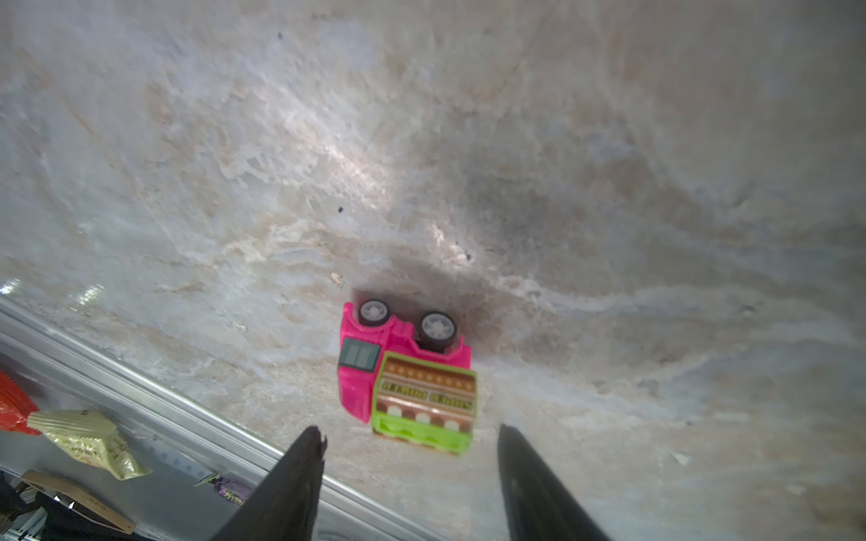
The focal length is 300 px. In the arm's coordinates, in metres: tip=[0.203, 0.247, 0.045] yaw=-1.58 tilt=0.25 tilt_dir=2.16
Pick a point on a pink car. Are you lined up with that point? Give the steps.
Pink car: pixel (407, 378)
Going straight down, the gripper lands at: (406, 442)
Offset right in the image ≈ -0.001 m
Offset up in the image ≈ 0.020 m
Image right, in the arm's axes = (cos(yaw), sin(yaw)) = (cos(-1.58), sin(-1.58)) = (-0.009, -1.000)
Image up, in the arm's axes = (-sin(yaw), cos(yaw)) = (1.000, -0.009)
Move = offset right × image right + offset up × image up = -0.001 × (-0.009, -1.000) + 0.020 × (1.000, -0.009) = (0.020, 0.001) m
Goal = tip + move = (0.203, 0.247) + (0.020, 0.001) = (0.223, 0.248) m
Length of the move = √(0.020² + 0.001²) = 0.02002 m
Lined up (within 0.02 m)? 0.02002 ≥ 0.02, so no
